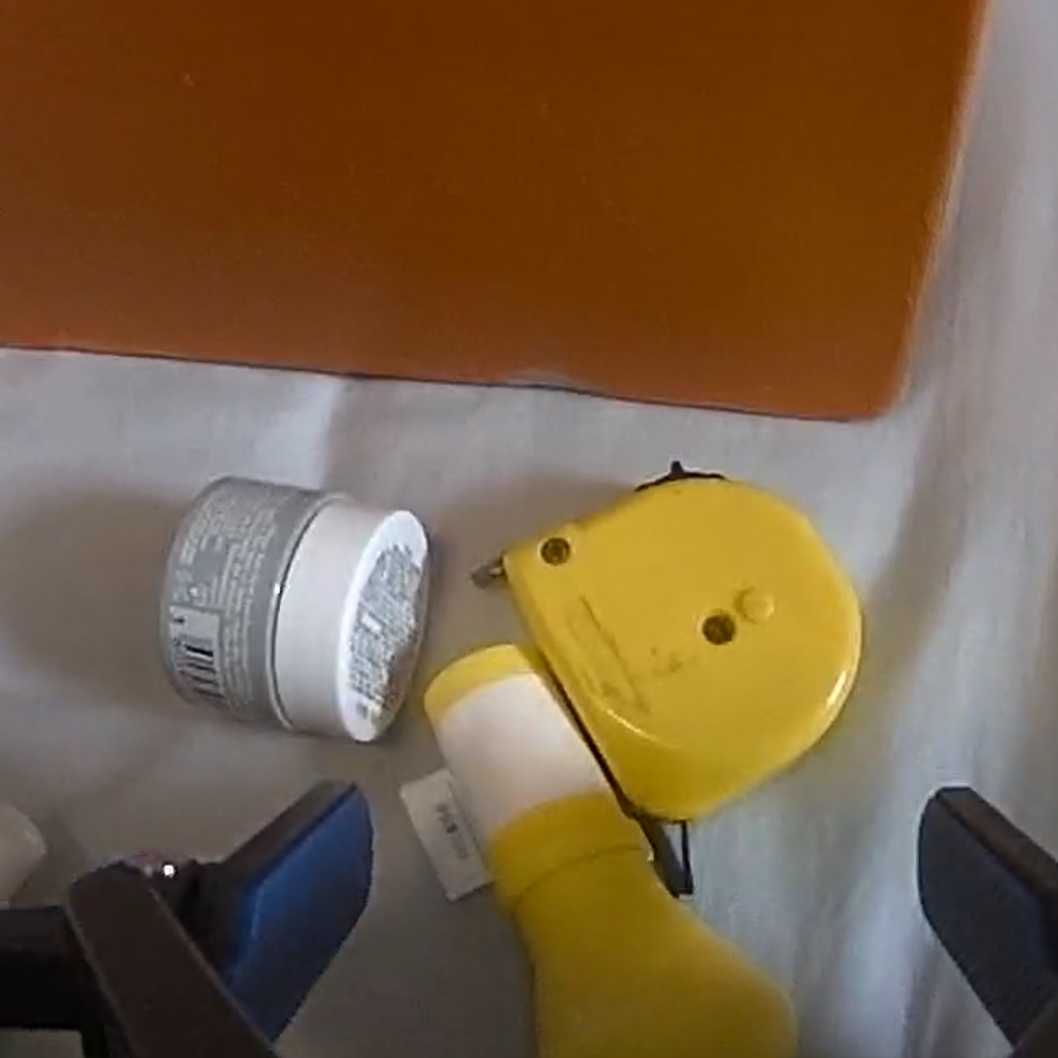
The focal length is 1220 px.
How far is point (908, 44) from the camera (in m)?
0.142
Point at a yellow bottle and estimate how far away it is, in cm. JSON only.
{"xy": [638, 982], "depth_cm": 15.7}
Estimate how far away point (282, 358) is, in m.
0.228
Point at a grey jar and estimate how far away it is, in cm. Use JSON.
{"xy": [295, 600], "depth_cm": 17.4}
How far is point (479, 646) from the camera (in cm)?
20.4
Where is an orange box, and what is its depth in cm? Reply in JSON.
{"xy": [343, 123], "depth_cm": 16.9}
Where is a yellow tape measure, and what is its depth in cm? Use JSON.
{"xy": [685, 644], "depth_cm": 18.5}
